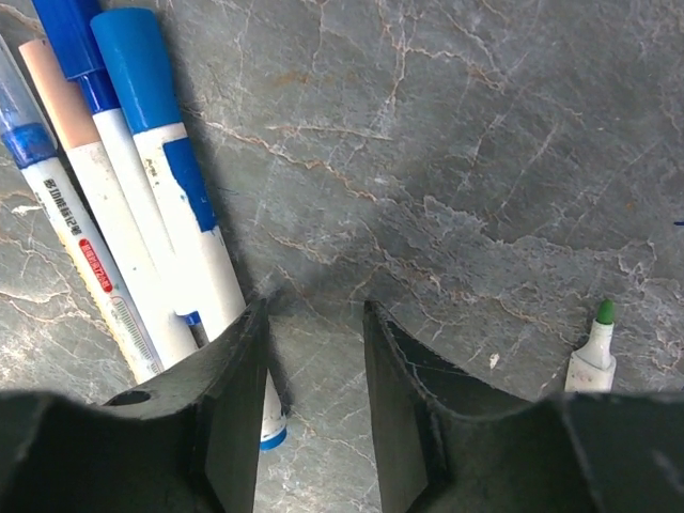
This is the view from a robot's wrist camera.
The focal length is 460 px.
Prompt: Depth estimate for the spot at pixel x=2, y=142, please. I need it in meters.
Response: 0.145 m.

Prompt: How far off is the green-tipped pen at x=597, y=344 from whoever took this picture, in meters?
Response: 0.142 m.

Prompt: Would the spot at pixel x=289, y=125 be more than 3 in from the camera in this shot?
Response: Yes.

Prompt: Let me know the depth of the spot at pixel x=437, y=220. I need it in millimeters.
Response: 141 mm.

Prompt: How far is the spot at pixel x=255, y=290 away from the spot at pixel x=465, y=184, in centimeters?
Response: 7.5 cm.

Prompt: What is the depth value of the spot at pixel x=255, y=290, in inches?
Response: 6.1 in.

